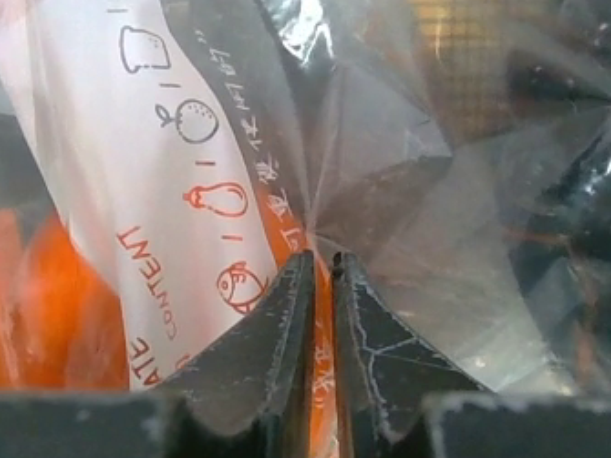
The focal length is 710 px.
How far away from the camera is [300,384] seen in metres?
0.083

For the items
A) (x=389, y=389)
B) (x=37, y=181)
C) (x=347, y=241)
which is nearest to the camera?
(x=389, y=389)

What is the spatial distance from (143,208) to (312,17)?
0.064 meters

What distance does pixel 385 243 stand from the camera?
0.171 meters

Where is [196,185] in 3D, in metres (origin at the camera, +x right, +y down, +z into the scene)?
(-0.021, -0.008, 0.135)

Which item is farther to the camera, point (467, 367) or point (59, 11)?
point (467, 367)

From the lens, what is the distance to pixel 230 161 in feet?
0.457

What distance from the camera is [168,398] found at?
1.36 inches

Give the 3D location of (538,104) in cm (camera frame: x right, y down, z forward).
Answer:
(4.2, -2.3, 12.7)

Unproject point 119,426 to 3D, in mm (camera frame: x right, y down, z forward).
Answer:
(-9, 9, 34)

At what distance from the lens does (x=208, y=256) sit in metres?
0.134

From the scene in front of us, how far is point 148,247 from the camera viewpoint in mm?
130

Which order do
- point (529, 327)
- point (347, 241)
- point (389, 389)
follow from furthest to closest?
point (347, 241) > point (529, 327) > point (389, 389)

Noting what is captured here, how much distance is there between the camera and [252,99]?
0.155 m

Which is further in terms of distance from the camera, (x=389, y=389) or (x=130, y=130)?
(x=130, y=130)

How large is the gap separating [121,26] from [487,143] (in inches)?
3.07

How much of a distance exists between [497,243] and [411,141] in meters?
0.030

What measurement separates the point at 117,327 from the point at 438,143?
0.079 meters

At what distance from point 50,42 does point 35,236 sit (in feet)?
0.124

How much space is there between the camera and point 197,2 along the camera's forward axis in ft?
0.500

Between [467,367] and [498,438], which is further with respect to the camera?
[467,367]

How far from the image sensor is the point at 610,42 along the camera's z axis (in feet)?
0.375
